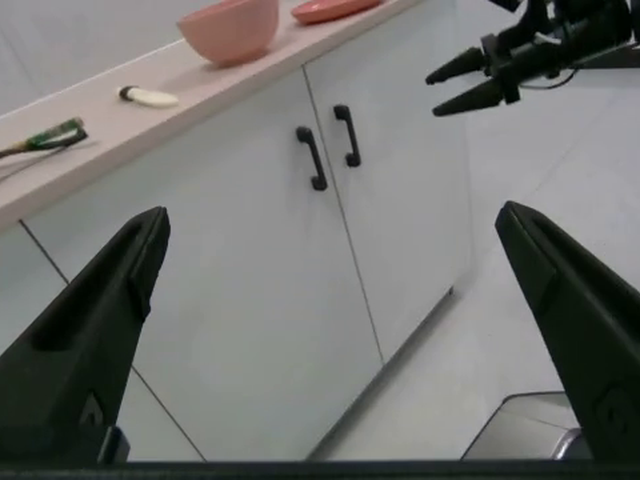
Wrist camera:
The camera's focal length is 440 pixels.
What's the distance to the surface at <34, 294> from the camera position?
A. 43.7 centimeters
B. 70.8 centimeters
A.
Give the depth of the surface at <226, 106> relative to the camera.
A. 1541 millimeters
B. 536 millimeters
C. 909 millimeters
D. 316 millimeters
B.
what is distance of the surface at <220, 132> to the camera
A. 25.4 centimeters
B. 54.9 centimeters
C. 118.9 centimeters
B.
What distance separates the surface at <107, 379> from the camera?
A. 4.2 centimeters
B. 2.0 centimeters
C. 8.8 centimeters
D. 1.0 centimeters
C.
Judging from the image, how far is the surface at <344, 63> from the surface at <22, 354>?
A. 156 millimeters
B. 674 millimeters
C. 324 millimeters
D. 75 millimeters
B.
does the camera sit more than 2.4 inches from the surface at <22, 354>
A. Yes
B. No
A.
